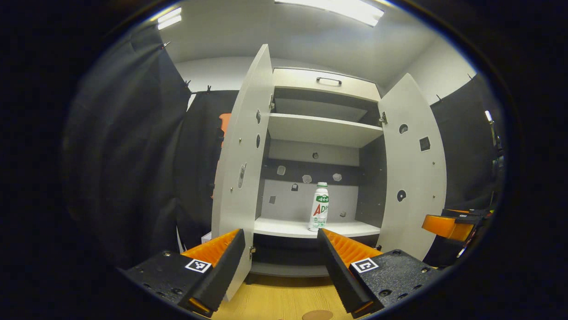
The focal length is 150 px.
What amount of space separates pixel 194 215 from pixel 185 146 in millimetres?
551

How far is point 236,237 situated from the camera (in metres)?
0.12

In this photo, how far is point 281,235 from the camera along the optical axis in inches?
16.46

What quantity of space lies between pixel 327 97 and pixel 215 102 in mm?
922

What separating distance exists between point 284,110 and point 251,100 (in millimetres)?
487

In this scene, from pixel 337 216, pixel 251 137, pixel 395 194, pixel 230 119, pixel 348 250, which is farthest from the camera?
pixel 337 216

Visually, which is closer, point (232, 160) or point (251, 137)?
point (232, 160)

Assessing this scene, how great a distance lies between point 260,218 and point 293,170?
30.3cm

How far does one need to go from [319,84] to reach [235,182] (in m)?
0.57

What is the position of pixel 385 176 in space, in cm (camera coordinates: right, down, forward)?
(39.0, 7.1, 46.5)

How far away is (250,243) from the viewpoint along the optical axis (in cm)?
36.2

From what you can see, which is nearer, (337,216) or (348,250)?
(348,250)

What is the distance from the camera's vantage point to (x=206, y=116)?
3.305 ft

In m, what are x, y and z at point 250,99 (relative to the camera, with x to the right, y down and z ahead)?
(-0.070, -0.143, 0.279)

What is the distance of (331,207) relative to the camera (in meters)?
0.69

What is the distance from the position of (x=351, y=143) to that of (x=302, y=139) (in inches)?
9.88

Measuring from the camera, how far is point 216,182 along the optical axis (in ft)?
0.64

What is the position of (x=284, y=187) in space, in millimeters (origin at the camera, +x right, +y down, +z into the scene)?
(2, 148, 702)

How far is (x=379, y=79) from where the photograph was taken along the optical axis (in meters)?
1.72

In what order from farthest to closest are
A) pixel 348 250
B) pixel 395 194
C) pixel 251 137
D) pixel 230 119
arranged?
pixel 395 194, pixel 251 137, pixel 230 119, pixel 348 250

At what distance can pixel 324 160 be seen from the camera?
0.73 m

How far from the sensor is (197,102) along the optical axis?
40.05 inches

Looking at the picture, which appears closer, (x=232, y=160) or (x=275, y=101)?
(x=232, y=160)
